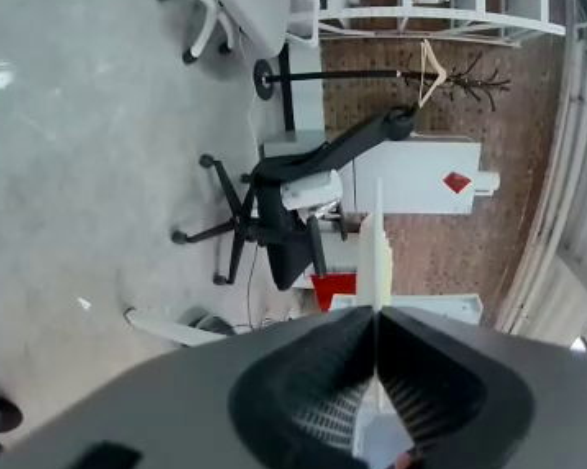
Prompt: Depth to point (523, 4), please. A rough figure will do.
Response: The estimated depth of point (523, 4) from the camera is 59 centimeters.

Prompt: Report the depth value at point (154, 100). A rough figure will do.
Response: Point (154, 100) appears at a camera distance of 82 centimeters.

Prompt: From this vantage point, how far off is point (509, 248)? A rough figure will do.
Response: From the viewpoint of this photo, point (509, 248) is 181 centimeters away.

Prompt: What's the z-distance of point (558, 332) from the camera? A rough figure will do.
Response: Point (558, 332) appears at a camera distance of 150 centimeters.

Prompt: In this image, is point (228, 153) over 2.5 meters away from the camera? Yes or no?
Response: No.

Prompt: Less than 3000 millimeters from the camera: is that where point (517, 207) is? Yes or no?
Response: Yes.

